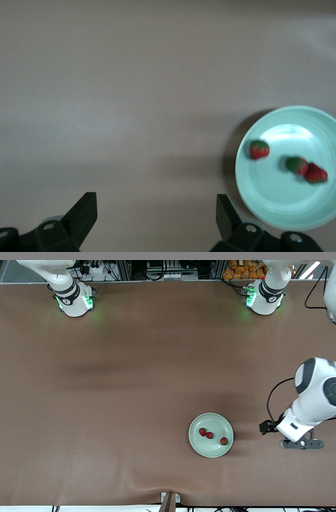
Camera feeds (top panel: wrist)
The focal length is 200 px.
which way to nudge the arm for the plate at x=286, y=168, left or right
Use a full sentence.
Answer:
To line up with the plate at x=286, y=168, the gripper must shift right.
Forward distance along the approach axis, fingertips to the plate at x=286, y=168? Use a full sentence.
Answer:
Along the tool axis, the plate at x=286, y=168 sits beyond the tool tip by 180 mm.
